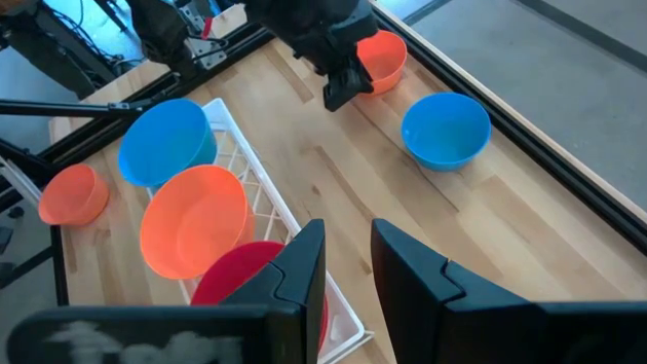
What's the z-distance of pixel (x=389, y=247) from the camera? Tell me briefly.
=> 0.086 m.
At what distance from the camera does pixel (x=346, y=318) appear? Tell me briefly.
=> Roughly 0.293 m.
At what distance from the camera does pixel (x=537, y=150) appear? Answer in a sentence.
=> It's 0.451 m away.
